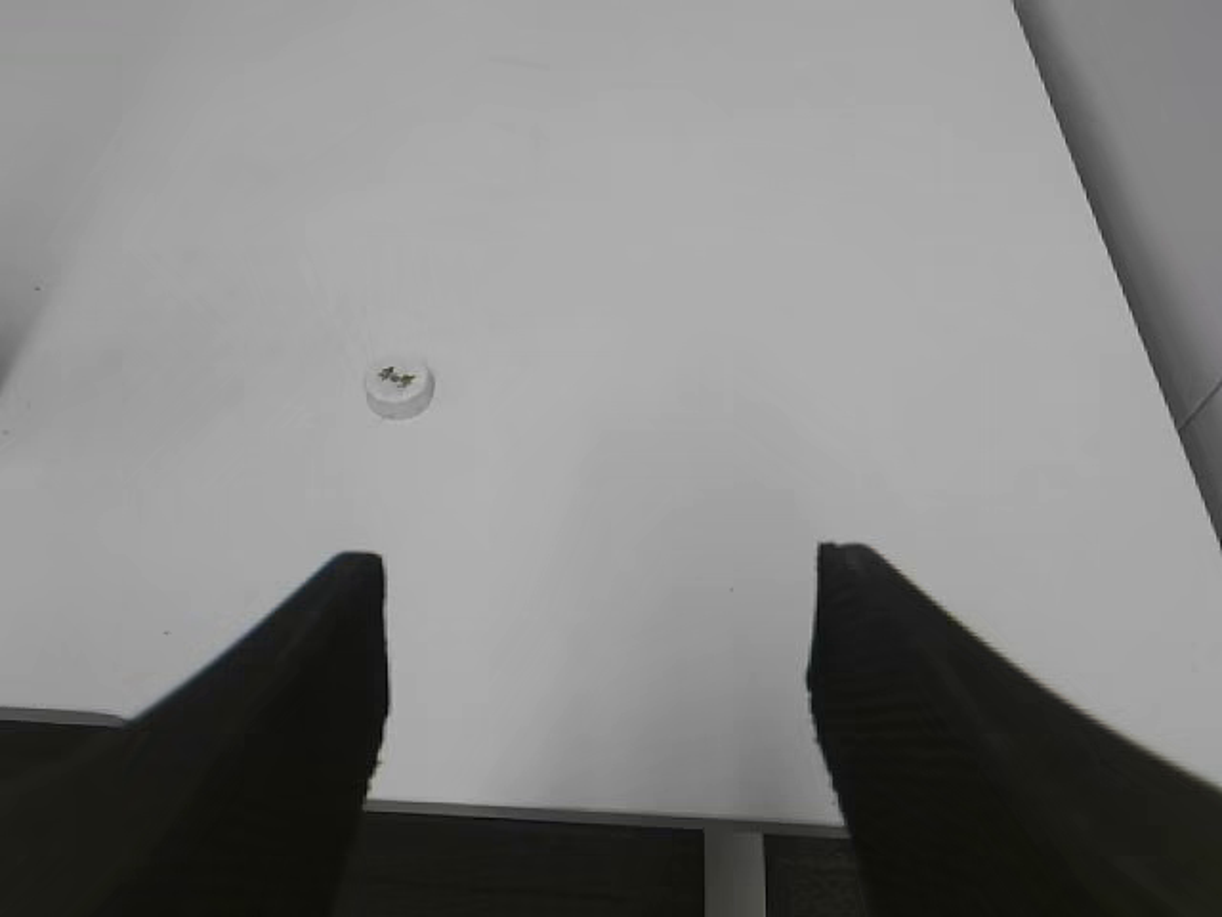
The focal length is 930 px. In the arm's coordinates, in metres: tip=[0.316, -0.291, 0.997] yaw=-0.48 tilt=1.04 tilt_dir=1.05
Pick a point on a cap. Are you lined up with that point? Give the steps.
Cap: at (398, 386)
Where the gripper would land if lowered straight down: (541, 909)
Gap right in the picture: about -0.071 m
Gap up in the picture: about 0.209 m
Picture right, in the arm's axes = (cos(yaw), sin(yaw)) = (cos(-0.48), sin(-0.48)) = (0.887, -0.462)
Picture up, in the arm's axes = (-sin(yaw), cos(yaw)) = (0.462, 0.887)
Move = gap right * picture right + gap up * picture up = -0.071 * (0.887, -0.462) + 0.209 * (0.462, 0.887) = (0.034, 0.218) m
Goal = tip + move = (0.316, -0.291) + (0.034, 0.218) = (0.350, -0.073) m
Distance to move = sqrt(0.034^2 + 0.218^2) = 0.221 m
Lined up (within 0.02 m)? 0.221 >= 0.02, so no
